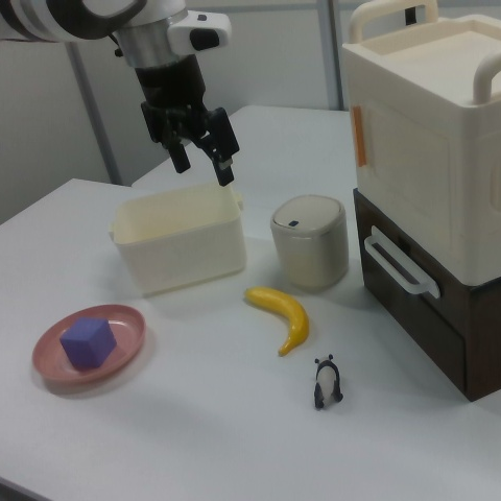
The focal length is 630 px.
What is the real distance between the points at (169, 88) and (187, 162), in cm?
15.2
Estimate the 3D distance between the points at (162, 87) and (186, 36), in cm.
6.8
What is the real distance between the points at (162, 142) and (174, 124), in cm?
6.4
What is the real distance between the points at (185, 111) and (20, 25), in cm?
20.0
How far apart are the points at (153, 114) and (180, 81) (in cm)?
10.6
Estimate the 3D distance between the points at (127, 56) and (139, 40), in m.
0.03
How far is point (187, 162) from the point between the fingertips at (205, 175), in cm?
4.5
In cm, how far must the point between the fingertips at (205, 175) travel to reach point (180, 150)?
5.2
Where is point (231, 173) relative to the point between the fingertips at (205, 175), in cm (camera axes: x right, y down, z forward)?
4.1, 0.2, -4.0
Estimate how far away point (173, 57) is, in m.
0.73
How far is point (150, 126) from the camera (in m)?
0.85
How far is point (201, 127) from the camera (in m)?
0.80
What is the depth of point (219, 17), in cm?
74.9
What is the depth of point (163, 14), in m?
0.70
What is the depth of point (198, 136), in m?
0.80
